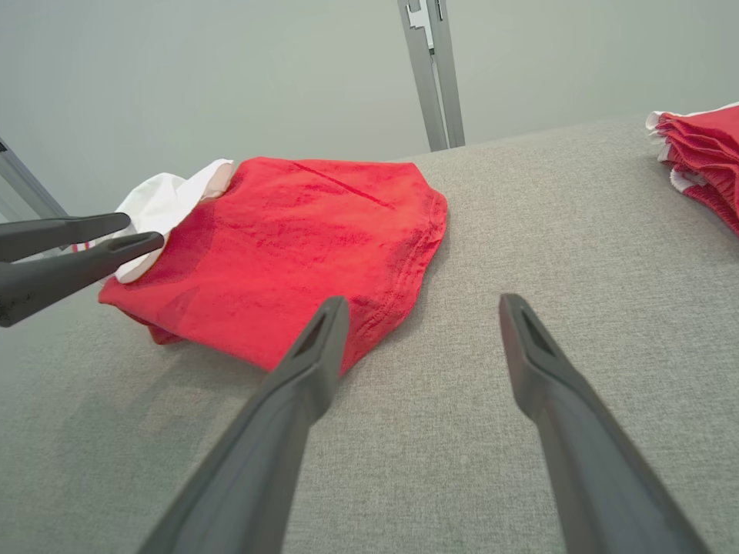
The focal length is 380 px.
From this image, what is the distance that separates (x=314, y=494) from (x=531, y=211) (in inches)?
10.43

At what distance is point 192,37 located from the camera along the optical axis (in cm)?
72.2

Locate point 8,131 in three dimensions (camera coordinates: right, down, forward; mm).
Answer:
(-826, -334, 908)

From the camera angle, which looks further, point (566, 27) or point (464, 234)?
point (566, 27)

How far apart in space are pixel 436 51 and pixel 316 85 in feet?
0.773

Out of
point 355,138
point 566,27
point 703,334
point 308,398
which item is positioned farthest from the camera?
point 355,138

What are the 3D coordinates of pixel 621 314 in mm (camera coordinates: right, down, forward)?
(156, 23, 220)

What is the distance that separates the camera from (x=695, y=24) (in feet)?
1.833

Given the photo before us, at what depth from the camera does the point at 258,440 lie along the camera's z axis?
0.226ft

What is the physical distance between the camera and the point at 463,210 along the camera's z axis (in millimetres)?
345

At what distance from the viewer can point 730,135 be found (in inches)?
8.61

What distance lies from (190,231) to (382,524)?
0.220 m

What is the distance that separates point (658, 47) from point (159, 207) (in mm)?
800

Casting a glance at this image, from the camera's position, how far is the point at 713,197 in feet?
0.830

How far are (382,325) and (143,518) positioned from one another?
0.188 m

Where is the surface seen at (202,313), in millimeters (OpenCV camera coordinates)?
(-106, 24, 254)

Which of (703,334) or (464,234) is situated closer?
(703,334)

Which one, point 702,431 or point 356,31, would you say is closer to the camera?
point 702,431

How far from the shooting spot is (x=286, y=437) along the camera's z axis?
7.2 cm

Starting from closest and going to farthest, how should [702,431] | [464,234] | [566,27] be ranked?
[702,431], [464,234], [566,27]

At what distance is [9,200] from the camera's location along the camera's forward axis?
91.5 cm

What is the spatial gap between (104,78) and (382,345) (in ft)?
2.916

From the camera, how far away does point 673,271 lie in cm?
22.8
